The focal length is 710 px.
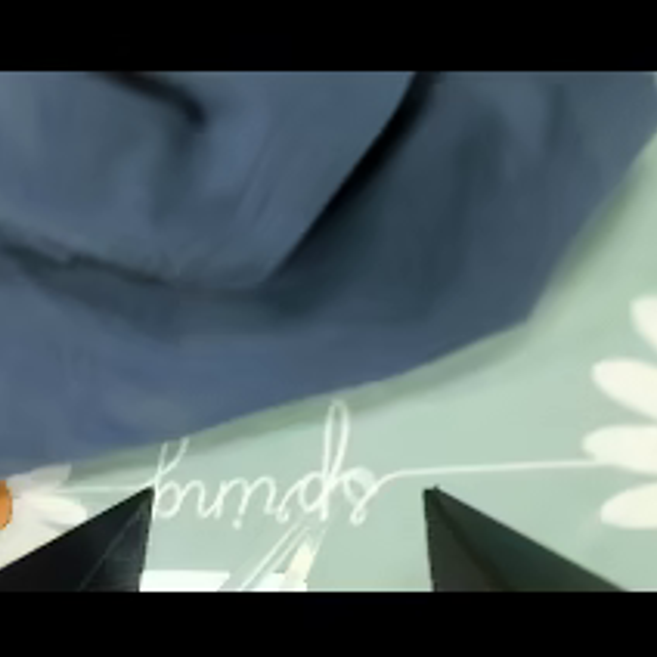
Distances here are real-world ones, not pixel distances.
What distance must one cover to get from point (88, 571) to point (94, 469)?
15.0 cm

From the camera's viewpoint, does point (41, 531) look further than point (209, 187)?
Yes

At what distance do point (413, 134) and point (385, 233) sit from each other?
2.8 cm

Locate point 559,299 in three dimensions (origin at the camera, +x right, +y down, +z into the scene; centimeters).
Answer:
(6.3, -0.8, 20.0)

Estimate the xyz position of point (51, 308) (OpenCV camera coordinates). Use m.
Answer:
(-0.108, -0.008, 0.271)

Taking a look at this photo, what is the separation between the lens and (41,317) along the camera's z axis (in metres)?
0.27

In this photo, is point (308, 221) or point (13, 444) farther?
point (13, 444)

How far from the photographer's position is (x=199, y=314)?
24.4 cm

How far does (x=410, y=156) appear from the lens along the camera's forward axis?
0.668ft

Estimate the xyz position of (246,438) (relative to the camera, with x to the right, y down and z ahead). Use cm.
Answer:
(-2.9, 3.9, 24.9)

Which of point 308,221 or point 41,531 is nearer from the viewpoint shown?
point 308,221

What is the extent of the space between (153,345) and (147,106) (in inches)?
3.22

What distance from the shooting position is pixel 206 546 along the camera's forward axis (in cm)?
26.6

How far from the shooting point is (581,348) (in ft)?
0.66

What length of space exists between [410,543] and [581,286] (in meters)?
0.10

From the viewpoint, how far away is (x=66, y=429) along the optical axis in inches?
11.07

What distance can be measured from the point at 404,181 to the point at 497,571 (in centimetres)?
11.0

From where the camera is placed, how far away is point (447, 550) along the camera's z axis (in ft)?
0.57

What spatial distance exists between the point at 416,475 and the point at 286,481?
1.87 inches

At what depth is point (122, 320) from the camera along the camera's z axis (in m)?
0.26

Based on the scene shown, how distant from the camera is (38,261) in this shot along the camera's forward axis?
0.872ft
